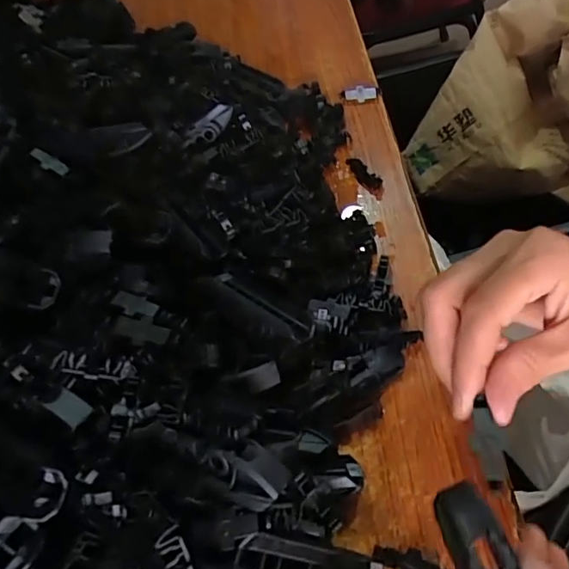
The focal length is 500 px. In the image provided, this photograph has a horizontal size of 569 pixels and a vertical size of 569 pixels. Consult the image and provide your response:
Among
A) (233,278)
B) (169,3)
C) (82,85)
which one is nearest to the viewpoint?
(233,278)

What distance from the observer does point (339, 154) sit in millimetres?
381

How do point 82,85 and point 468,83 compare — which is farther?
point 468,83

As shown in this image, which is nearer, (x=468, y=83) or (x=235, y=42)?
(x=235, y=42)

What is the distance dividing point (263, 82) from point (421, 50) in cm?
109.0

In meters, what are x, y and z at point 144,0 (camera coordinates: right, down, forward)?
(-0.168, -0.347, 0.593)

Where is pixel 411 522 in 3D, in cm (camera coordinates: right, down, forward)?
(6.4, 11.4, 25.4)

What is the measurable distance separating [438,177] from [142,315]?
25.20 inches

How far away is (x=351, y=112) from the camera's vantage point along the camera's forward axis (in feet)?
1.31

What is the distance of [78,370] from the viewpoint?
0.26 meters

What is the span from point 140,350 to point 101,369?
0.74 inches

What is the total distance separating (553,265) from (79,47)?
1.447 feet

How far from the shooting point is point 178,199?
1.110ft

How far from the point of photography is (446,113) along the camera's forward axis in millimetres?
747

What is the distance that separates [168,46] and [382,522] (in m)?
0.41

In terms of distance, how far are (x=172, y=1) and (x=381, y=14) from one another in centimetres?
46.9

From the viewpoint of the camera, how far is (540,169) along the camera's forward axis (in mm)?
738

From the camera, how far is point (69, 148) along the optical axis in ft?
1.21

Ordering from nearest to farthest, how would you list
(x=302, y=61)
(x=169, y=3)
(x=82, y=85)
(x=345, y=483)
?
(x=345, y=483) → (x=82, y=85) → (x=302, y=61) → (x=169, y=3)

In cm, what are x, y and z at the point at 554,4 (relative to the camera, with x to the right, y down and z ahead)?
(41.9, -43.5, 67.6)

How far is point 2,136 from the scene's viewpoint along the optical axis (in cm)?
38.4

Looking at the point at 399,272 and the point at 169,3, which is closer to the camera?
the point at 399,272

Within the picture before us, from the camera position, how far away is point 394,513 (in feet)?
0.85
